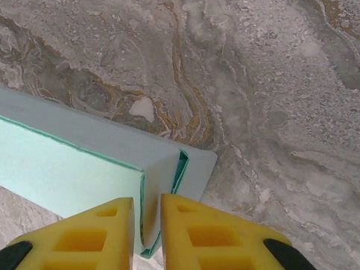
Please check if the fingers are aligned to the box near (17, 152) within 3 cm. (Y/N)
N
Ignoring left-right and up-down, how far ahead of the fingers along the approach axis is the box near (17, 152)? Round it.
Moving straight along its axis, the tool tip reaches the level of the box near (17, 152) after 3 cm.
